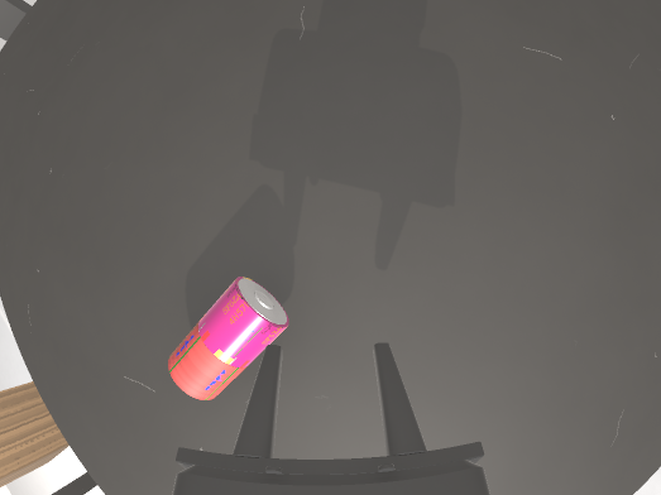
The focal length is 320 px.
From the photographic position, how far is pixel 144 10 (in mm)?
187

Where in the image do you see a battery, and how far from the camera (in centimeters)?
[226,339], 13.3 centimeters

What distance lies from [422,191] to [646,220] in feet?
0.506

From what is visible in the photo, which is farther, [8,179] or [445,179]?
[8,179]

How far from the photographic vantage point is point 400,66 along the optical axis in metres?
0.156

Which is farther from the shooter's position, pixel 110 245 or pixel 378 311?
pixel 110 245

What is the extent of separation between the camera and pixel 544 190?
0.470ft

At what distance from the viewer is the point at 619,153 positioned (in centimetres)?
13.4

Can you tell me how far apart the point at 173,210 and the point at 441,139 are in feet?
0.513

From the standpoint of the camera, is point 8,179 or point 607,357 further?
point 8,179

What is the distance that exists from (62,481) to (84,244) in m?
2.535

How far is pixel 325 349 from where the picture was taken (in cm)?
15.9

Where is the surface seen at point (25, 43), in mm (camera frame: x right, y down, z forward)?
(-418, -273, 228)

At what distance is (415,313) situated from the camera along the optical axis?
0.502ft

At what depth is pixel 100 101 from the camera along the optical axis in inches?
7.46

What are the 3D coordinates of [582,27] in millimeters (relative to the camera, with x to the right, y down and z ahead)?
(178, -151, 136)

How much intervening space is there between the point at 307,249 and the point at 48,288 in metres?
0.230

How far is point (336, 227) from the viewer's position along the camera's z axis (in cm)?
16.0
